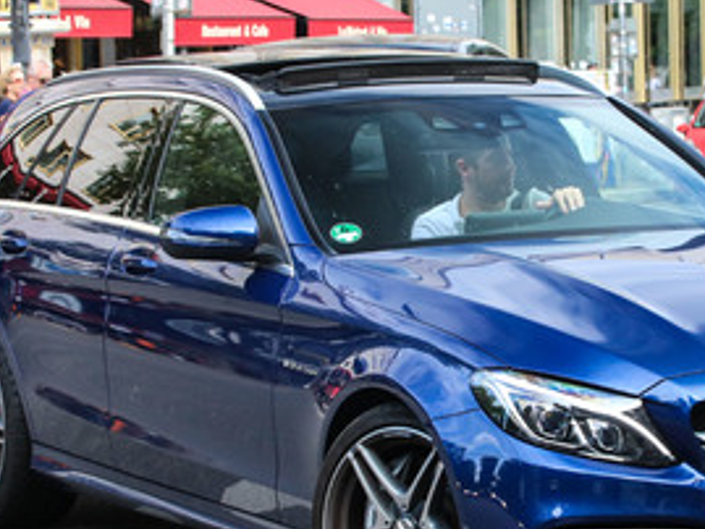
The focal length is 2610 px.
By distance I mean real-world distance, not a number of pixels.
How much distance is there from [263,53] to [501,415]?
248 cm

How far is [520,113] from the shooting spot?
781 cm

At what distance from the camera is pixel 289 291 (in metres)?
7.16

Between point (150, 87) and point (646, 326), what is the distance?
268cm

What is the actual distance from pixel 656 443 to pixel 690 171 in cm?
211

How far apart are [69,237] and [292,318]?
1618 mm

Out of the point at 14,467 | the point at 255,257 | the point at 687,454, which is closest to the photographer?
the point at 687,454

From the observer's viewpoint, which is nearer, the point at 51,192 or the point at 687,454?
the point at 687,454

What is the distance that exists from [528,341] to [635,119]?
2181 millimetres

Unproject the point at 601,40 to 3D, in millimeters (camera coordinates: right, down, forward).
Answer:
(4910, -4422, 51526)

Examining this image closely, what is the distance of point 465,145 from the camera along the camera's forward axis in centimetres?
760

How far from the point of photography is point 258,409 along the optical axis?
7.23 meters

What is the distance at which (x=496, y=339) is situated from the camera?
636 cm

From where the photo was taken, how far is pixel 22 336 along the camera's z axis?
344 inches

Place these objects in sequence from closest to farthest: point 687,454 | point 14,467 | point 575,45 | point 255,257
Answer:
point 687,454
point 255,257
point 14,467
point 575,45

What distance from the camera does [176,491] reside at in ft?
25.5

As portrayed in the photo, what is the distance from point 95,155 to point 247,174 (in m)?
1.15

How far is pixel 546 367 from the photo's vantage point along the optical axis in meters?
6.25

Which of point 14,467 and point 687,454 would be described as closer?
point 687,454

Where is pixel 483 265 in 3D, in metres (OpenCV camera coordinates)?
(0.35, 0.00, 6.90)

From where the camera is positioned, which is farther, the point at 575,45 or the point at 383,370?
the point at 575,45

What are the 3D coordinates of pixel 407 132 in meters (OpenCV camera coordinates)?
(0.16, -0.39, 7.64)

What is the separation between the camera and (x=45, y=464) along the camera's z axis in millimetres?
8703
